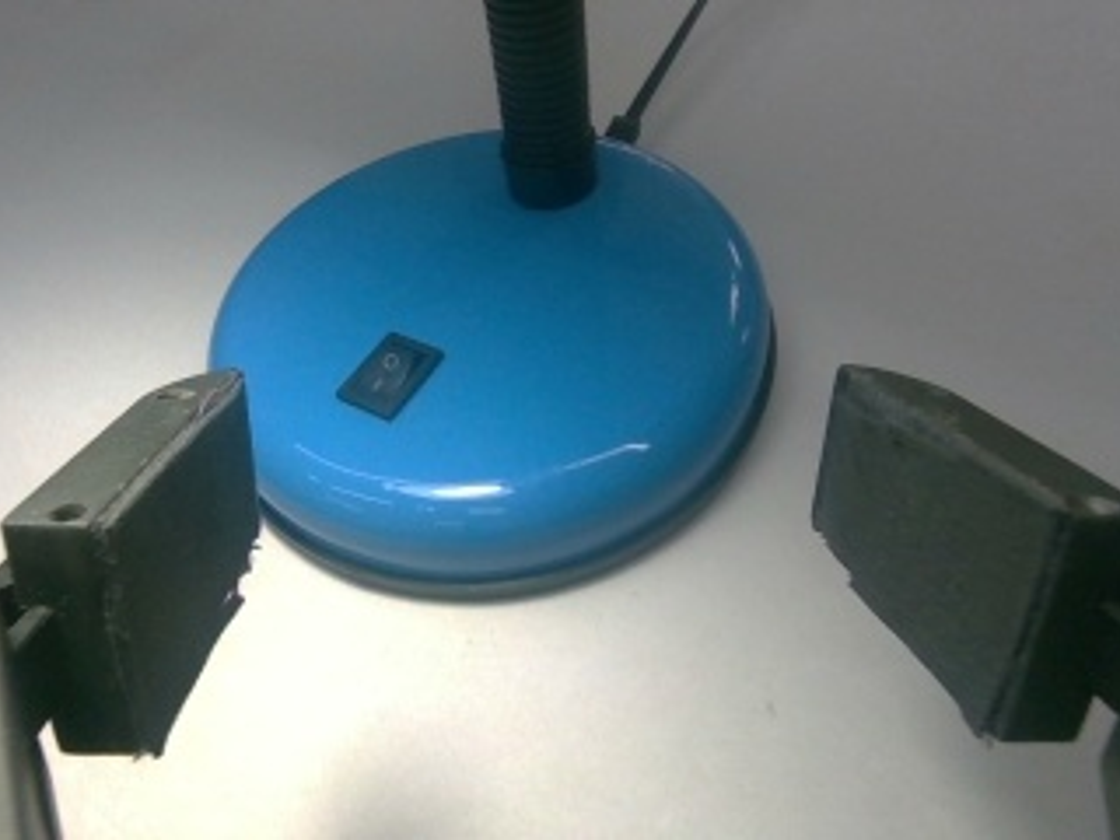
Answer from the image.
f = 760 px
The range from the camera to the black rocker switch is 7 inches.
